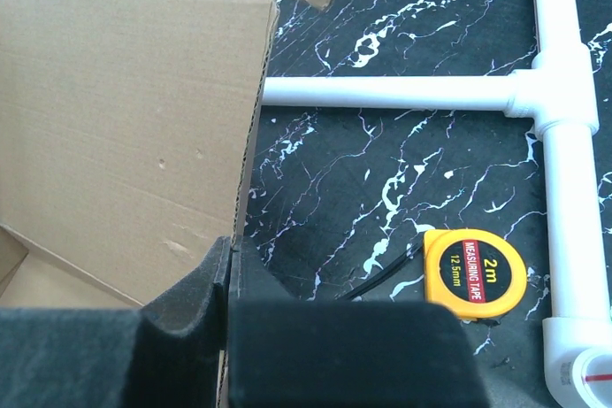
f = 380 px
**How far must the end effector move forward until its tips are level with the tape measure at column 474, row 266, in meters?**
~0.036 meters

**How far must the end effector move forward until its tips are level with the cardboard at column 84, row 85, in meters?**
~0.108 meters

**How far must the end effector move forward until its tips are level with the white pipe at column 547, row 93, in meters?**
~0.139 meters

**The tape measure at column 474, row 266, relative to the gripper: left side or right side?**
right

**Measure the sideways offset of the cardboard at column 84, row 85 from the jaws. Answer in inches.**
3.4 inches left

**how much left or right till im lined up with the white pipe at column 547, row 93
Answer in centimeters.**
21.4 centimeters right

